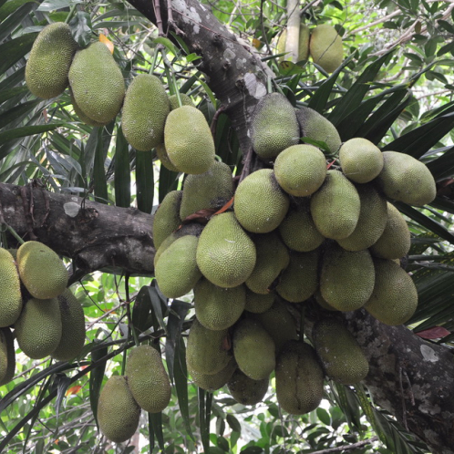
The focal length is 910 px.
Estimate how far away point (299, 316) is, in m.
4.08
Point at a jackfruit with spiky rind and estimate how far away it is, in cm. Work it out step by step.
Position in the image: (97, 83)
Edge pixels: (89, 45), (106, 122)
Apparent span = sqrt((106 - 89)^2 + (122 - 45)^2) = 79 px
Actual span: about 33.0 cm
Distance = focal length * actual span / apparent span = 910 * 33.0 / 79 = 380.1 cm
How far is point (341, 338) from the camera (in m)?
3.81
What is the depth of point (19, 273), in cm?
414.0
